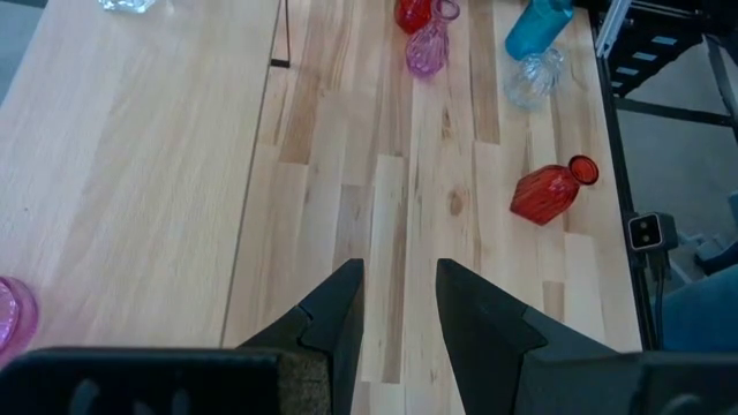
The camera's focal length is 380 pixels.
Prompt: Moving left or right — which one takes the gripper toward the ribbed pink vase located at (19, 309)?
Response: left

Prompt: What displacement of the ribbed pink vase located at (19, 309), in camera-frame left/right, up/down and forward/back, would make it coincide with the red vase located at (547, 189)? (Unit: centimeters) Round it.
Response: 44 to the right, 9 up, 22 forward

